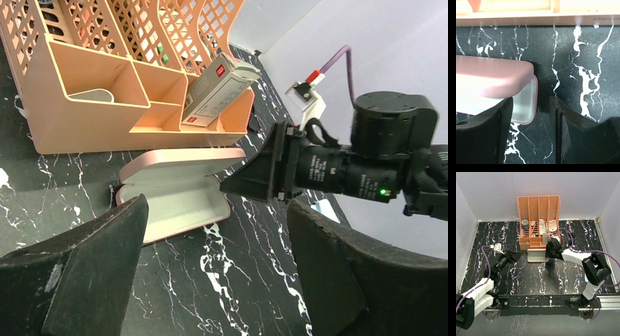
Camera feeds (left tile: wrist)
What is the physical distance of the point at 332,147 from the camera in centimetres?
32.0

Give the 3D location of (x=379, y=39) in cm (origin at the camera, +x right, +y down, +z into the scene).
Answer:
(41.7, -34.1, 70.6)

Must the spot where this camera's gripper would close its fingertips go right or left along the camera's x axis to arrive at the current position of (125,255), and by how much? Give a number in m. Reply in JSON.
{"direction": "left", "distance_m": 0.038}

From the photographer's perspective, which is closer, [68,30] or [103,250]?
[103,250]

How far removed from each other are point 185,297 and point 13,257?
0.263 m

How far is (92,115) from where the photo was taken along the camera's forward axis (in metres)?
0.250

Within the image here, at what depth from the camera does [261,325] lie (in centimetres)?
35.7

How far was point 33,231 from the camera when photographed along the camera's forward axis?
23.4 centimetres

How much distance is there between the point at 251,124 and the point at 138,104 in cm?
35.9

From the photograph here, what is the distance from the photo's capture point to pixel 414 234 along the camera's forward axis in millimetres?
684

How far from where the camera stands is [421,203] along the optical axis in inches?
10.59

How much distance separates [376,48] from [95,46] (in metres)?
0.696

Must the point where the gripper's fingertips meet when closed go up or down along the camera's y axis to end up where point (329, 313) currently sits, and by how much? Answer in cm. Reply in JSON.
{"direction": "down", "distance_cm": 3.0}

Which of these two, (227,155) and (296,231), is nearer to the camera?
(296,231)

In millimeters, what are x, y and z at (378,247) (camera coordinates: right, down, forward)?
(48, 23, 82)

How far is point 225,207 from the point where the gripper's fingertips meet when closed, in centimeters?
25.9

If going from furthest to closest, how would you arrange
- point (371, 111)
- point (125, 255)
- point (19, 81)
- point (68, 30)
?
point (68, 30) > point (19, 81) > point (371, 111) > point (125, 255)

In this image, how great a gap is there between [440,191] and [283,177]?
0.155 m

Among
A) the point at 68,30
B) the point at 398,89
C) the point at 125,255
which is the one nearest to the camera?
the point at 125,255

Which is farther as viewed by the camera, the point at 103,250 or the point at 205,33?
the point at 205,33

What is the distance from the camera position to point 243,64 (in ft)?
1.147

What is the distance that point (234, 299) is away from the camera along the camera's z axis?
1.145 feet

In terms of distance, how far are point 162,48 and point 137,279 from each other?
0.305 meters

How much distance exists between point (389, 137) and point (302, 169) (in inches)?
3.79

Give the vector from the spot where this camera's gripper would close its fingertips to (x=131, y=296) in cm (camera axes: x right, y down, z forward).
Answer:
(-8.3, 10.5, 11.5)

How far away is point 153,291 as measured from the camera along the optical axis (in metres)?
0.281

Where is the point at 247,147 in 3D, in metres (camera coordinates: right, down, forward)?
(0.059, -0.045, 0.557)
